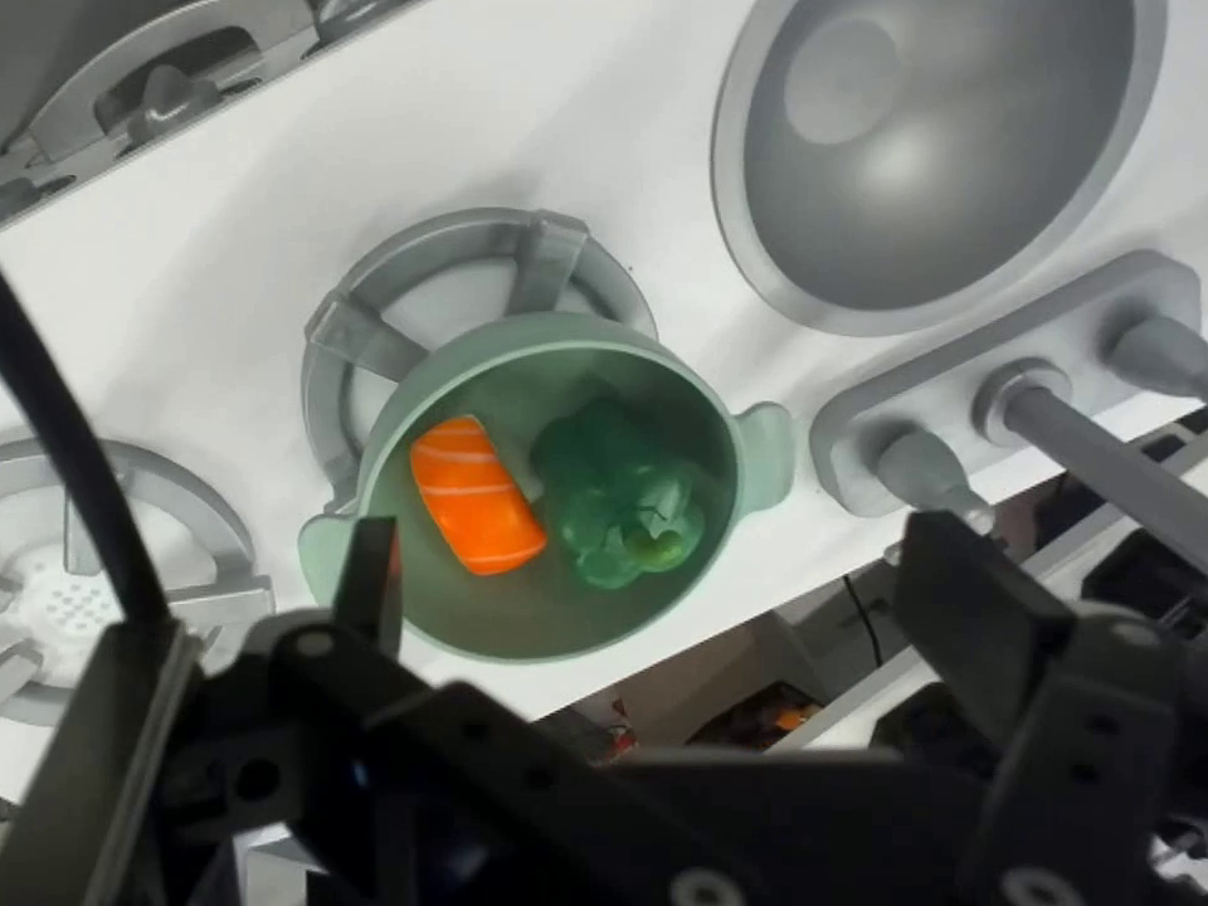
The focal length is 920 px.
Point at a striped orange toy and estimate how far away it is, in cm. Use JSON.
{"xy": [477, 497], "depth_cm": 28.6}
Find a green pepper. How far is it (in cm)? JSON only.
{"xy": [609, 473], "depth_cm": 28.0}
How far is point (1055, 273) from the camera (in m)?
0.350
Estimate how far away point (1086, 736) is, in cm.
9.0
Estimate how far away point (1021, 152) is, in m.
0.333
